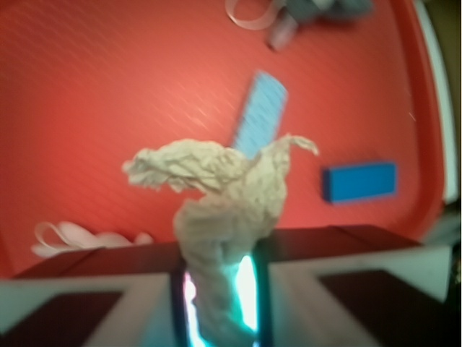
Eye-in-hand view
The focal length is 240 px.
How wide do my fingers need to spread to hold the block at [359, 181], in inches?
1.1in.

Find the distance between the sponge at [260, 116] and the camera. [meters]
0.167m.

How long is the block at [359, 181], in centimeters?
6.4cm.

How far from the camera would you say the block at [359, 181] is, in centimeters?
18.6cm.

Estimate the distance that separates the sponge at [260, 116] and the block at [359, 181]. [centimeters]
9.7cm.

